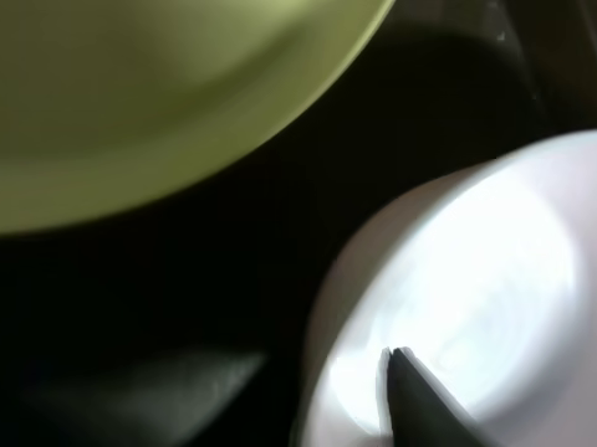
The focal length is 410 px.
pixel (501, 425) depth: 12.3 cm.
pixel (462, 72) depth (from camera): 10.7 cm.
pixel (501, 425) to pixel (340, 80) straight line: 11.7 cm.
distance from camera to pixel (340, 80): 10.2 cm.
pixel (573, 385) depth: 12.0 cm.
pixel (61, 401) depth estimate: 10.5 cm.
